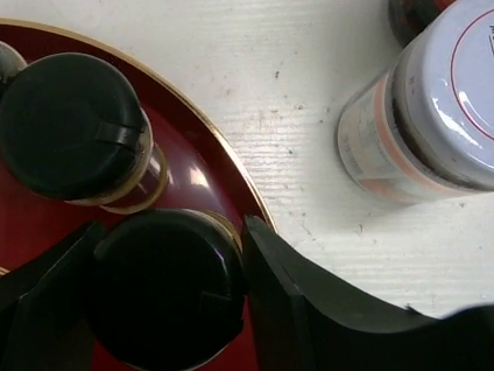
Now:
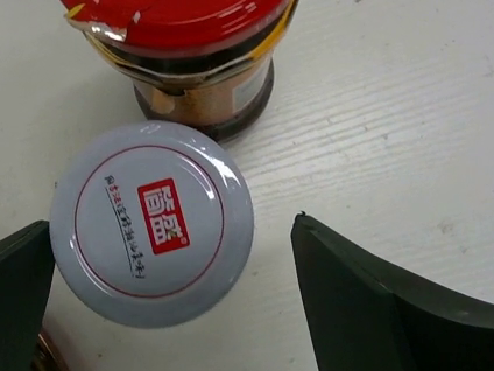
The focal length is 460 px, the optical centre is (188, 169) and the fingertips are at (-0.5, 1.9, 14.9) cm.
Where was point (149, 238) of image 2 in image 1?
out of view
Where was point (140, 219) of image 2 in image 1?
out of view
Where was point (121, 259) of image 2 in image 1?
out of view
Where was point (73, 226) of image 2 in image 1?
[450, 66]
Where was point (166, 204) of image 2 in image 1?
out of view
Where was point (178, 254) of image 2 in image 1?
out of view
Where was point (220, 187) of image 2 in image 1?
out of view
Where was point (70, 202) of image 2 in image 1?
[449, 42]
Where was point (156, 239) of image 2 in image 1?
out of view
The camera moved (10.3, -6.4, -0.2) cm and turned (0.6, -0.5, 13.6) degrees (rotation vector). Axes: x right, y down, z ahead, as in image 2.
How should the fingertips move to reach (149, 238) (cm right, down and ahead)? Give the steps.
In image 1: out of view, so can't triangulate
Depth ≈ 13.4 cm
Right of the camera = (x - centre x) × depth / focal length = (149 - 188) × 13.4 / 460 = -1.1 cm
Down from the camera = (y - centre y) × depth / focal length = (238 - 169) × 13.4 / 460 = 2.0 cm
From the fingertips = (right, down, depth) - fingertips = (-1.1, 2.0, 13.4) - (-0.5, 1.9, 14.9) = (-0.6, 0.1, -1.5) cm
Between the fingers? maybe
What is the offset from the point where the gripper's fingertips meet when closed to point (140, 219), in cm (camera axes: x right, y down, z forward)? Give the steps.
In image 1: out of view, so can't triangulate
Depth ≈ 13.5 cm
Right of the camera = (x - centre x) × depth / focal length = (140 - 188) × 13.5 / 460 = -1.4 cm
Down from the camera = (y - centre y) × depth / focal length = (219 - 169) × 13.5 / 460 = 1.5 cm
From the fingertips = (right, down, depth) - fingertips = (-1.4, 1.5, 13.5) - (-0.5, 1.9, 14.9) = (-0.9, -0.4, -1.4) cm
Between the fingers? maybe
